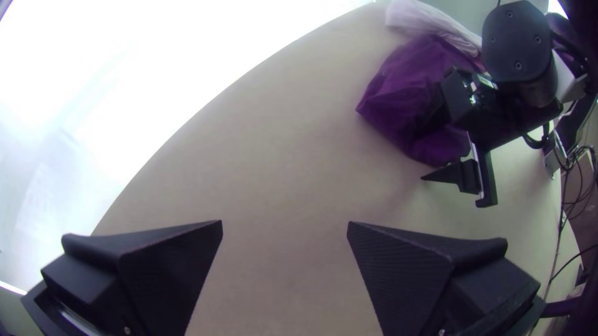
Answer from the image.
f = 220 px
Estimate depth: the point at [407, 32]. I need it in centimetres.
39.2 cm

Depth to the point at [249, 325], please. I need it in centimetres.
19.9 cm

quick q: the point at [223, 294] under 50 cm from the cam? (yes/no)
yes

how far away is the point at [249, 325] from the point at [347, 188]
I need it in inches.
8.1 in

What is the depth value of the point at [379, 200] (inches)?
9.6 in

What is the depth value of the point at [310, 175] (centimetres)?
27.4 cm

